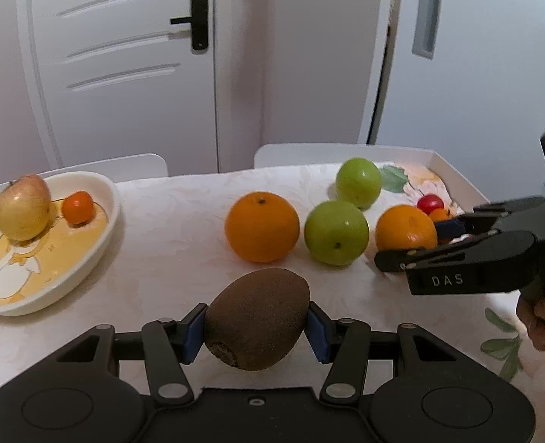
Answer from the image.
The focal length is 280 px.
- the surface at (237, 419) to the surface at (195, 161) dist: 127.3 centimetres
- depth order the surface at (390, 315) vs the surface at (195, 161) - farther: The surface at (195, 161)
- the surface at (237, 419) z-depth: 4.9 centimetres
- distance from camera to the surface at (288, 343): 12.4 centimetres
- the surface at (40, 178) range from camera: 22.0 centimetres
